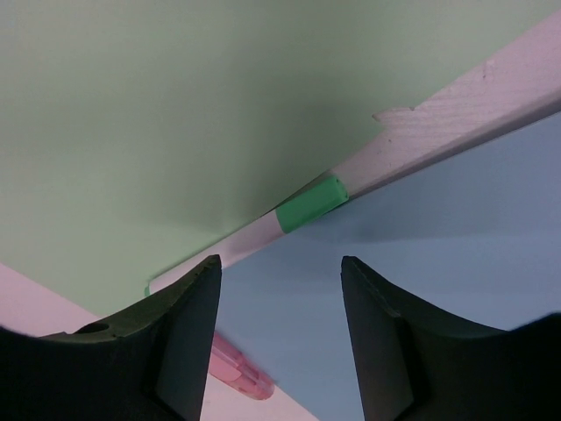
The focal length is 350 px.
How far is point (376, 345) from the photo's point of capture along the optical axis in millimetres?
95

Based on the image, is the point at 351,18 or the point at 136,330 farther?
the point at 351,18

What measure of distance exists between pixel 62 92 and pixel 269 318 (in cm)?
15.0

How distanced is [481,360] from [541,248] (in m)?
0.143

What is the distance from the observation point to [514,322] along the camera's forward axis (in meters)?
0.187

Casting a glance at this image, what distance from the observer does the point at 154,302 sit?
0.311 ft

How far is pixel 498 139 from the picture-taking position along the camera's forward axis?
0.418ft

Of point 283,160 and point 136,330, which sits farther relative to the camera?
point 283,160

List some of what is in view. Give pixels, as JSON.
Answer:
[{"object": "green band", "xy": [308, 206]}]

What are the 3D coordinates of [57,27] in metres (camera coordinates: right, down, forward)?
(-0.077, -0.063, 0.115)

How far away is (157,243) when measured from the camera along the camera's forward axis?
0.565 feet

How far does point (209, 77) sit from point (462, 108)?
90 millimetres

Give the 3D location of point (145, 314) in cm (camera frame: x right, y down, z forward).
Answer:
(-3.5, 2.5, 8.6)

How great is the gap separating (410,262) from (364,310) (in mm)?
69

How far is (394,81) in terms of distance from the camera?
0.387ft

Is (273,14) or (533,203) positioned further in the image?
(533,203)

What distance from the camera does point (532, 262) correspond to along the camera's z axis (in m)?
0.161

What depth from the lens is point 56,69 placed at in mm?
124
